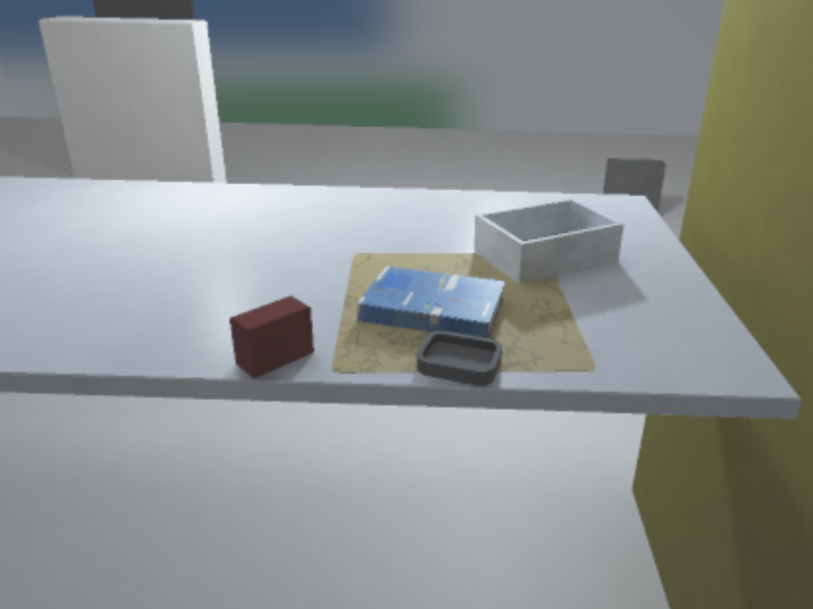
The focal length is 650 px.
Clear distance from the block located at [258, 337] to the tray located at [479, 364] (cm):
12.7 centimeters
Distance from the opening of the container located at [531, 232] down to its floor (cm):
5.7 centimeters
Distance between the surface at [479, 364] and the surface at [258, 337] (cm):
25.3 centimeters
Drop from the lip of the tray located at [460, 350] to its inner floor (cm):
1.2 centimeters
